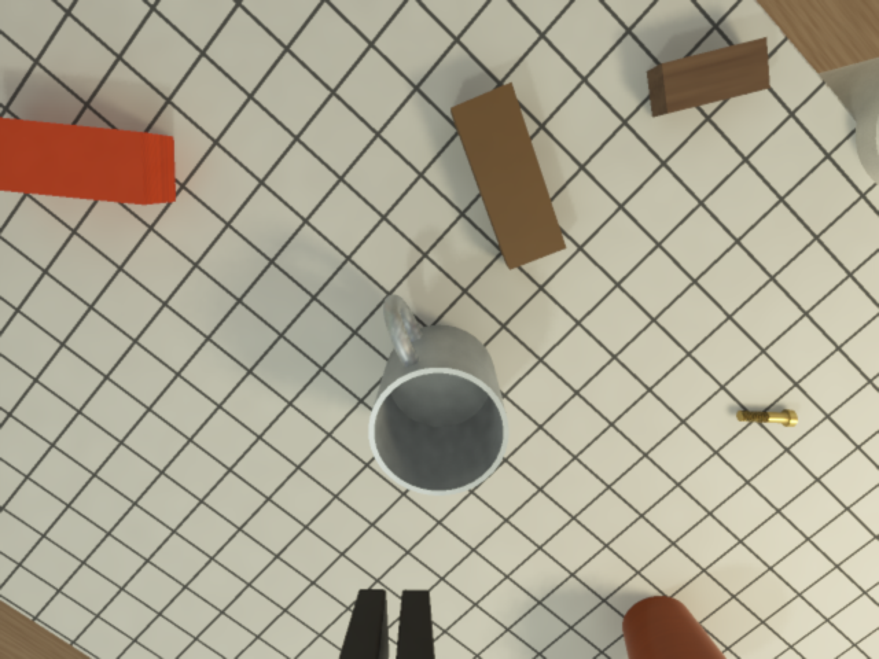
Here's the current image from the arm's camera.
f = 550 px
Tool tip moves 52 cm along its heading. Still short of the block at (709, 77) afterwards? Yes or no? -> no
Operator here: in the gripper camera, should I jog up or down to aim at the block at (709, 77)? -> up
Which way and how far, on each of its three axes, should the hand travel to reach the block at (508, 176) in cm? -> right 4.7 cm, up 5.5 cm, forward 25.9 cm
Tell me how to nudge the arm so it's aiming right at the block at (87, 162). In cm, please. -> left 19.6 cm, up 6.5 cm
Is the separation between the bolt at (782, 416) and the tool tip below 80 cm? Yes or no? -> yes
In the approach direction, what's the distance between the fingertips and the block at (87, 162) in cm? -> 24.3 cm
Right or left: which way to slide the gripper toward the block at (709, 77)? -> right
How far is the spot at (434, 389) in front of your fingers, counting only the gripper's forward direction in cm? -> 25.9 cm
